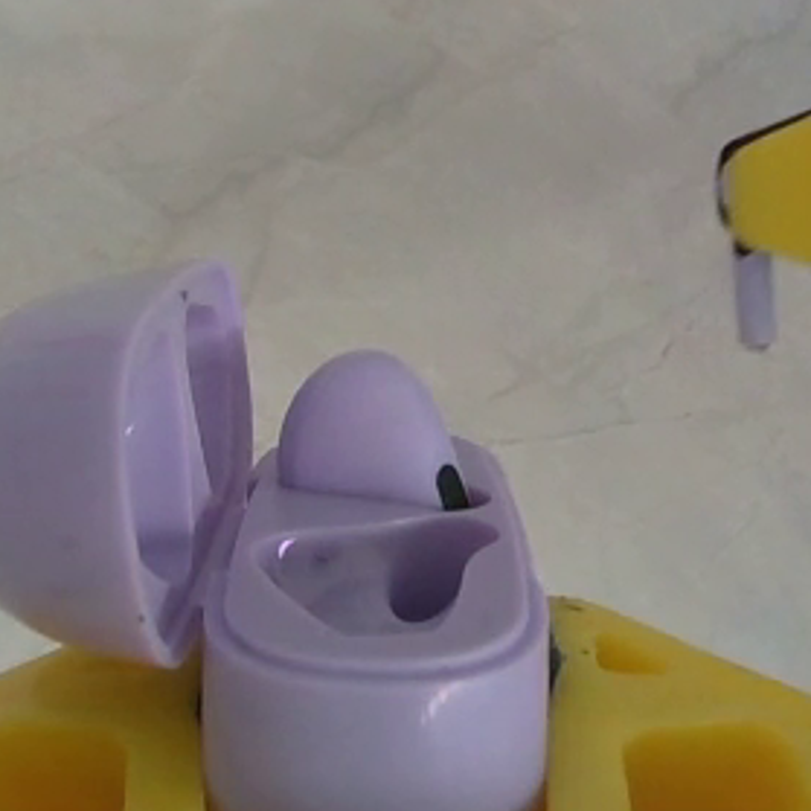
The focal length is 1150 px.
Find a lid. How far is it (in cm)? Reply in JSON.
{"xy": [91, 425], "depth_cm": 6.1}
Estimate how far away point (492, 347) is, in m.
0.40
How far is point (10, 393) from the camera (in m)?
0.06
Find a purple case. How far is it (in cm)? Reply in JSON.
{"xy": [117, 559], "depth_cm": 6.2}
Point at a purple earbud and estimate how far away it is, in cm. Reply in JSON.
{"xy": [364, 428], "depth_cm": 8.1}
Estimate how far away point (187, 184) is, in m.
0.38
